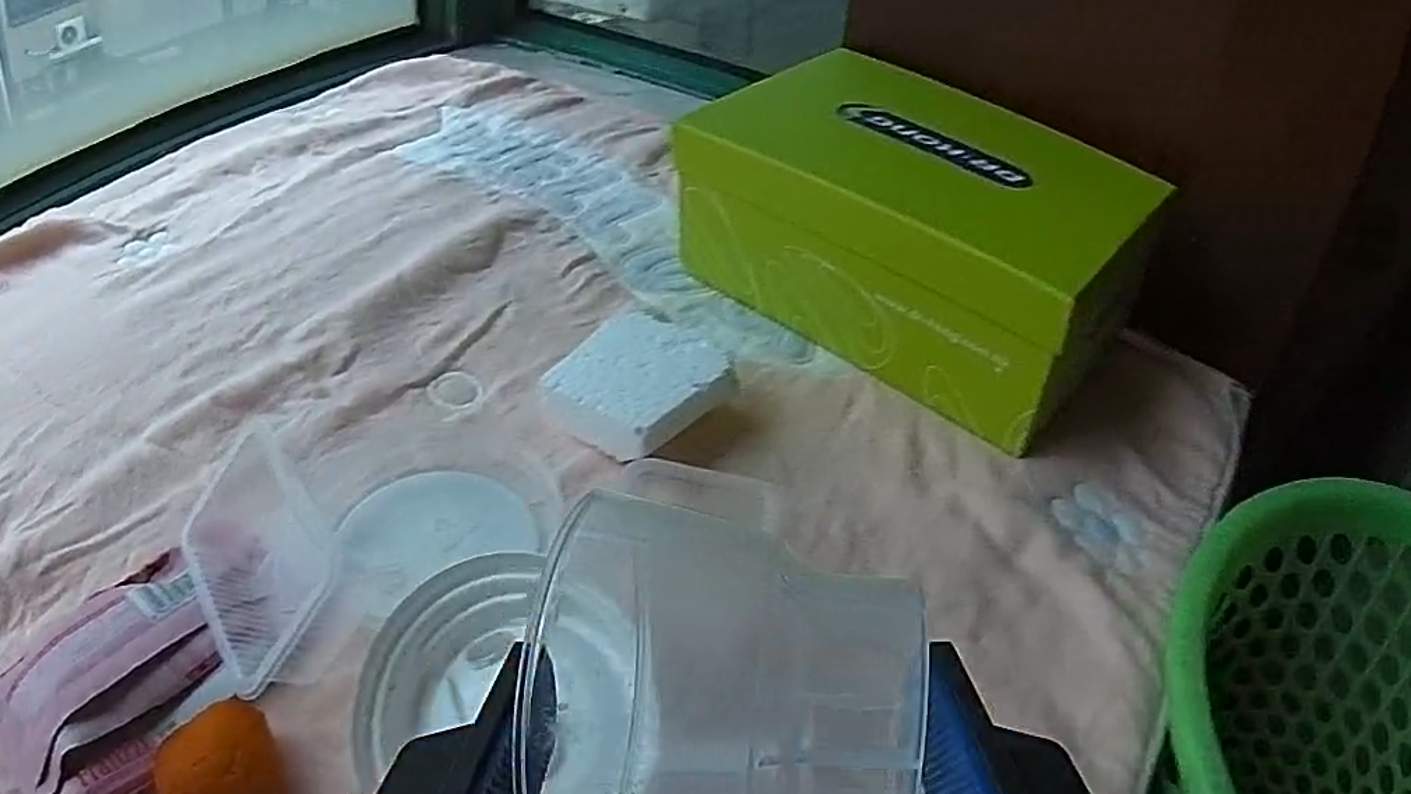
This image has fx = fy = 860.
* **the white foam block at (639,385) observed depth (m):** 0.331
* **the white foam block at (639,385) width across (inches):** 2.6
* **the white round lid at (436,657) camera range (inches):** 9.4
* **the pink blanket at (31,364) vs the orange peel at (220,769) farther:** pink blanket
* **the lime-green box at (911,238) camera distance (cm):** 33.2
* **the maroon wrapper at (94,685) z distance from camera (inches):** 8.2
